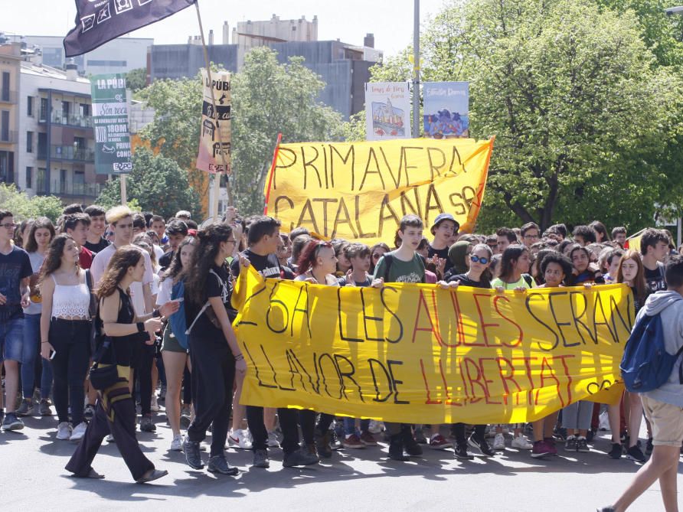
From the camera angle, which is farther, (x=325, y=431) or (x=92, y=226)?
(x=92, y=226)

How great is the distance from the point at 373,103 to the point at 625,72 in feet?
40.0

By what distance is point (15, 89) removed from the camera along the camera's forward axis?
79.1 meters

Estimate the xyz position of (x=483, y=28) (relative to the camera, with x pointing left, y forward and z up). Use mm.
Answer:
(-4901, 36765, 7847)

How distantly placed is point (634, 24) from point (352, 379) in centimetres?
3041

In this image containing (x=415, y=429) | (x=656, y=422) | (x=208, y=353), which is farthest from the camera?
(x=415, y=429)

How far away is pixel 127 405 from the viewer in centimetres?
794

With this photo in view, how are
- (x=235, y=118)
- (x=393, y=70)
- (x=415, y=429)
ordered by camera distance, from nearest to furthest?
1. (x=415, y=429)
2. (x=393, y=70)
3. (x=235, y=118)

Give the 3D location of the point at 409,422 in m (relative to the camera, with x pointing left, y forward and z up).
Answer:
(-0.56, 8.82, -1.37)

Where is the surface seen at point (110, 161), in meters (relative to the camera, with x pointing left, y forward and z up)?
(4.82, 22.33, 1.97)

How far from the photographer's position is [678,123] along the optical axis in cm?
3583

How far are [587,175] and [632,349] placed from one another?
25085 millimetres

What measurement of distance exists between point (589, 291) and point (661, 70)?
27431mm

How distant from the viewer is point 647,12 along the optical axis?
4107 centimetres

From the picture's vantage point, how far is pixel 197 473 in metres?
8.34

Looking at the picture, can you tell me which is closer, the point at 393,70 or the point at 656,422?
the point at 656,422

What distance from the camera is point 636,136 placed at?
108ft

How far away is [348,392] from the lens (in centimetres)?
888

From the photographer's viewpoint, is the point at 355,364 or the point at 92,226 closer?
the point at 355,364

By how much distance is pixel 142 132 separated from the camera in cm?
7477

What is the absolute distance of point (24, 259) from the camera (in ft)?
34.2

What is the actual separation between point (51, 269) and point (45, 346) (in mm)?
686

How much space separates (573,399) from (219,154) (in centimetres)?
821
